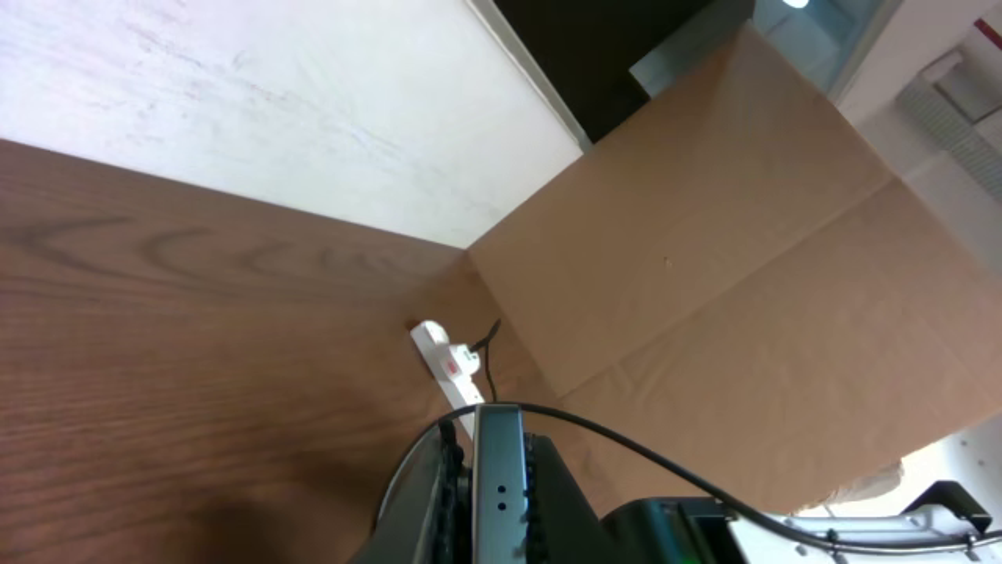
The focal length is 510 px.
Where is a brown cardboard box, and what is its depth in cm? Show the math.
Position in the image: (736, 268)
Opposite edges: (613, 134), (882, 466)
Size in the image = √((882 − 613)² + (466 − 134)²) = 427 px
Real size ≈ 78.4 cm
Distance = focal length × real size / size in the image = 510 × 78.4 / 427 = 93.6 cm
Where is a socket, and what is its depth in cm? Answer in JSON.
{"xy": [446, 359], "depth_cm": 74.4}
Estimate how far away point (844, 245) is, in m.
0.90
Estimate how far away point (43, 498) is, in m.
0.30
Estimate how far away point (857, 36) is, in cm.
181.6
